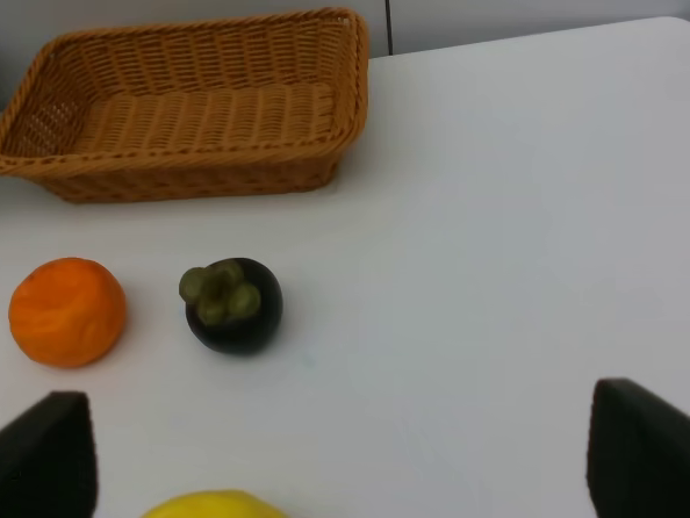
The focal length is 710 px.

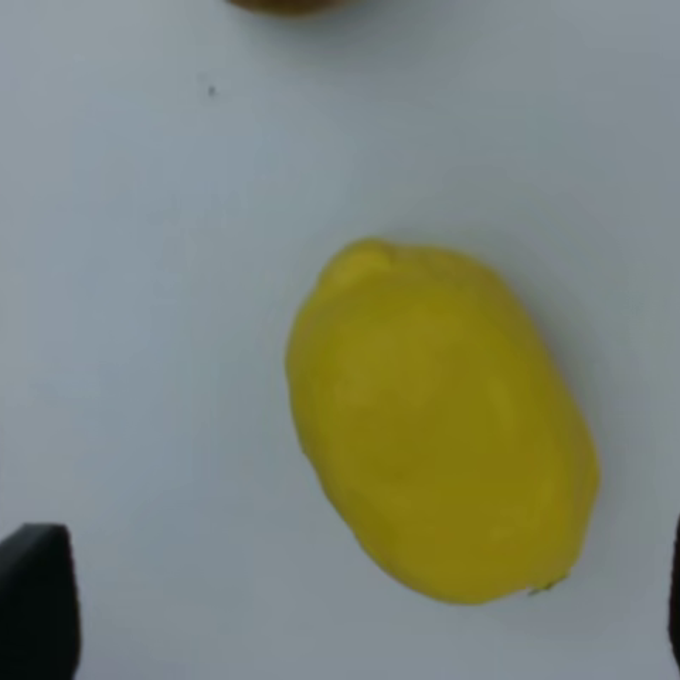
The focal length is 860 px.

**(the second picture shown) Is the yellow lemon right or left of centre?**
Right.

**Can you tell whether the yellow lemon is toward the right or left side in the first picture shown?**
Left.

